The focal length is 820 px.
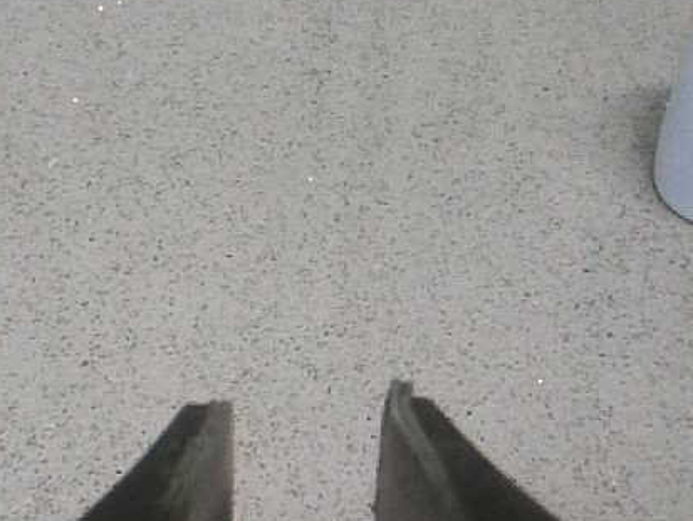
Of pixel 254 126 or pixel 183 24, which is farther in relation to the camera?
pixel 183 24

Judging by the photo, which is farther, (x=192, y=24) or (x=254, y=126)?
(x=192, y=24)

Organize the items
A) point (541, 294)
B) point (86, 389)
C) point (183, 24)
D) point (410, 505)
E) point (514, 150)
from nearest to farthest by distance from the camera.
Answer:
point (410, 505) → point (86, 389) → point (541, 294) → point (514, 150) → point (183, 24)

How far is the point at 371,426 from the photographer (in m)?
0.33

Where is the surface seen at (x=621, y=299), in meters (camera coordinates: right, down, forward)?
(0.122, 0.018, 0.375)

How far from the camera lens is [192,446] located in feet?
0.33

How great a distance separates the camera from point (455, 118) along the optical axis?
17.16 inches

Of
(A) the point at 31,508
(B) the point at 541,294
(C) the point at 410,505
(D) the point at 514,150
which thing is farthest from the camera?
(D) the point at 514,150

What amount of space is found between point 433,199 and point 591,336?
3.85 inches

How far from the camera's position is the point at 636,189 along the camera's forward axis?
41.3cm

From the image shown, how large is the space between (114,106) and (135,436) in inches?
7.38

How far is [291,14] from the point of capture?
1.569 ft

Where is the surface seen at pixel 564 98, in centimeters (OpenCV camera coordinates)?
(11.6, -8.6, 44.8)

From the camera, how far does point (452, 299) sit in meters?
0.37

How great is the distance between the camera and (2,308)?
1.168 ft

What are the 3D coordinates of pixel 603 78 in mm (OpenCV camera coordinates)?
(139, -99, 458)

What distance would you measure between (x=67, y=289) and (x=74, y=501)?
9.7 cm

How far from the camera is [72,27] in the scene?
1.521ft

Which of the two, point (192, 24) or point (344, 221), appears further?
point (192, 24)

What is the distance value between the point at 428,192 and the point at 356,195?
0.04 metres

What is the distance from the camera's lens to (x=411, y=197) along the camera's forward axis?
403mm

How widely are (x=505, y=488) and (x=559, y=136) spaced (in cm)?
36.3

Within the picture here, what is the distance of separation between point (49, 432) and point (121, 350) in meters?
0.04
